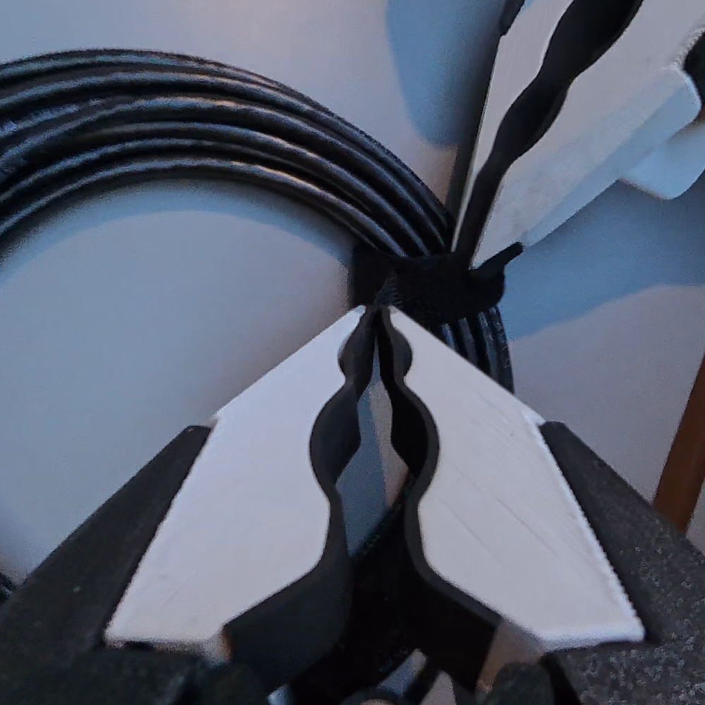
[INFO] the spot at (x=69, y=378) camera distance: 171 mm
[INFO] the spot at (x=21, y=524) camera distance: 168 mm
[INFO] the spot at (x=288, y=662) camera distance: 71 mm
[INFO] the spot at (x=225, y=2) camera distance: 176 mm
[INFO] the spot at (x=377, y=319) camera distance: 134 mm
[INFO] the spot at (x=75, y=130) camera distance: 155 mm
